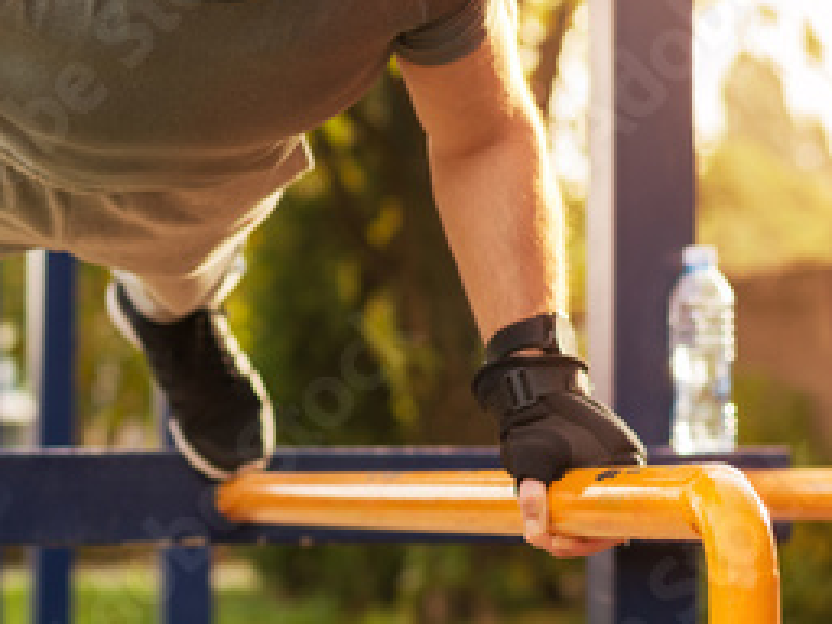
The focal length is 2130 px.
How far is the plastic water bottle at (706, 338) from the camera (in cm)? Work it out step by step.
Edges: (701, 244), (704, 454)
Real size ≈ 28.5 cm
Apparent size = √((704 - 701)² + (454 - 244)²) = 210 px
Depth = focal length × real size / apparent size = 2130 × 28.5 / 210 = 289.1 cm
